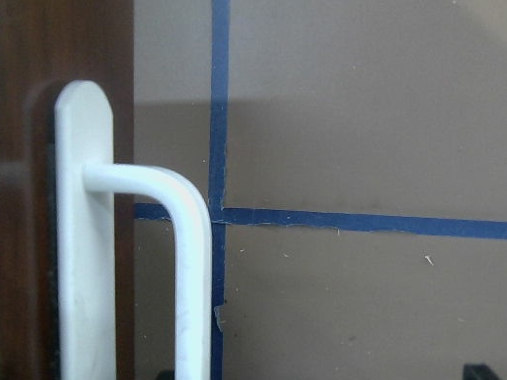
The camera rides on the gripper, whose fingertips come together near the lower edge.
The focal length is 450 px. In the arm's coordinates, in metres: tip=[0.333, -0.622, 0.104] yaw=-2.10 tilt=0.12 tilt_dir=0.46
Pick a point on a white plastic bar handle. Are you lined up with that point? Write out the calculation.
White plastic bar handle: at (87, 174)
Spot straight below the gripper: (328, 304)
Offset right in the image ~ -0.059 m
Offset up in the image ~ 0.071 m
Image right, in the arm's axes = (cos(yaw), sin(yaw)) = (cos(-2.10), sin(-2.10)) = (-0.505, -0.863)
Image up, in the arm's axes = (-sin(yaw), cos(yaw)) = (0.863, -0.505)
Move = offset right * image right + offset up * image up = -0.059 * (-0.505, -0.863) + 0.071 * (0.863, -0.505) = (0.091, 0.015) m
Goal = tip + move = (0.333, -0.622) + (0.091, 0.015) = (0.424, -0.607) m
Length of the move = sqrt(0.091**2 + 0.015**2) = 0.092 m
Lined up (within 0.02 m)? 0.092 >= 0.02, so no
